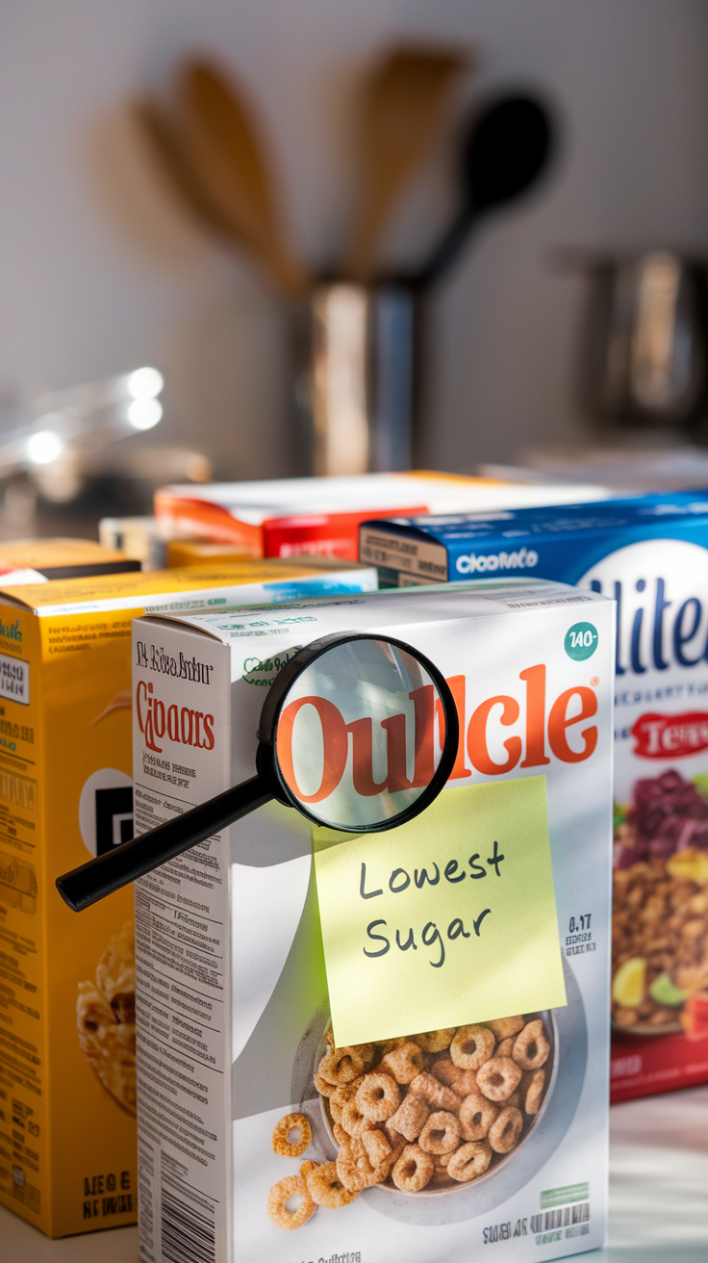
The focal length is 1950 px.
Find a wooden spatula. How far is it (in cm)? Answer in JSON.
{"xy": [396, 133], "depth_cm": 164.2}
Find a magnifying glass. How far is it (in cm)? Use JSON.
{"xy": [318, 753], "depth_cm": 63.5}
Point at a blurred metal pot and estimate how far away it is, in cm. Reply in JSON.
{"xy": [354, 379], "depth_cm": 152.0}
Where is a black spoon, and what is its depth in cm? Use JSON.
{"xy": [493, 170], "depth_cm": 167.4}
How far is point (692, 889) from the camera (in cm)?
75.6
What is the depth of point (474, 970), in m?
0.66
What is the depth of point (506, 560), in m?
0.71
